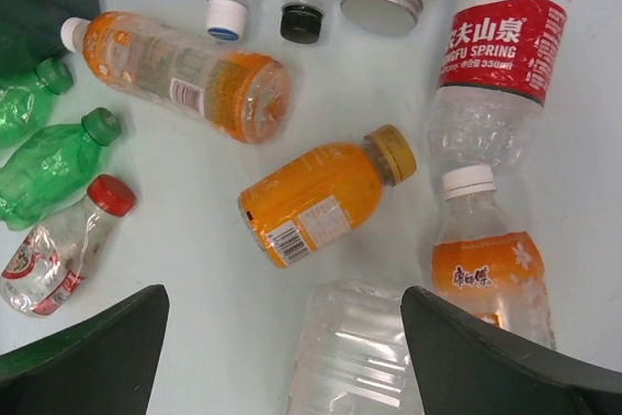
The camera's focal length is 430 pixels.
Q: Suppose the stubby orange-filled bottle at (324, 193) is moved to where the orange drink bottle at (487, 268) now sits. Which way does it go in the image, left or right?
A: right
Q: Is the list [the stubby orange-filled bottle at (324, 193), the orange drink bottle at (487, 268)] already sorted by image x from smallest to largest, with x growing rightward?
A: yes
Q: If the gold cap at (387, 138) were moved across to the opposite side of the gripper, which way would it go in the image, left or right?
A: left
